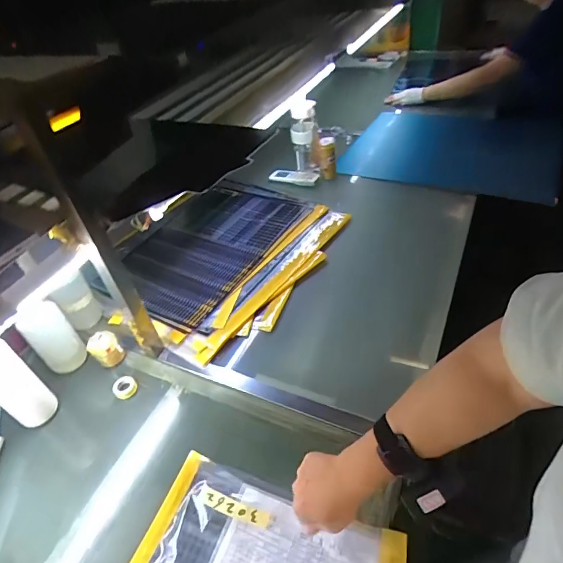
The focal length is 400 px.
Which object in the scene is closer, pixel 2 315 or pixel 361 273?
pixel 2 315

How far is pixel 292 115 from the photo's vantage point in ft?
3.724

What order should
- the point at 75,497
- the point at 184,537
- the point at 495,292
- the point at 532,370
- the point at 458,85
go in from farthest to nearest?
1. the point at 458,85
2. the point at 495,292
3. the point at 75,497
4. the point at 184,537
5. the point at 532,370

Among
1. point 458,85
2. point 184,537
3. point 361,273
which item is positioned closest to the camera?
point 184,537

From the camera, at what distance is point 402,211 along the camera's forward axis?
3.728 feet

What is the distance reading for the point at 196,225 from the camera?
114.4 cm

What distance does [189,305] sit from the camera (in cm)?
87.7

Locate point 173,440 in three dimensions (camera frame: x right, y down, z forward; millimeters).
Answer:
(-178, 262, 664)

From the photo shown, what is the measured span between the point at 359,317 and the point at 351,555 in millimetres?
616

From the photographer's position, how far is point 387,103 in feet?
5.583

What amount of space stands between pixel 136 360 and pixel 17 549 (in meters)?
0.329

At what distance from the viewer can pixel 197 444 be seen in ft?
2.146

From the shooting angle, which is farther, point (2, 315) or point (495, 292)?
point (495, 292)

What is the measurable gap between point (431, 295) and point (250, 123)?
2.287ft

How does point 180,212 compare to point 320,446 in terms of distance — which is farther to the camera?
point 180,212

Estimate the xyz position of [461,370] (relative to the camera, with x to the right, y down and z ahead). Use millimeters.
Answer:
(170, 84, 382)

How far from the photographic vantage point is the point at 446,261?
114.5 centimetres

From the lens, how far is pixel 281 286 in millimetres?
909

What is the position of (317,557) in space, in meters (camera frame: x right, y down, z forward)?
(0.047, 0.354, 0.517)

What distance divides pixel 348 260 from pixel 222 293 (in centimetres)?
35.6

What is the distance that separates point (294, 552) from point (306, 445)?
0.147 m

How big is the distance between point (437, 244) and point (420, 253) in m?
0.053

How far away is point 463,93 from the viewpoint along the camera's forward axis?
156.0 centimetres
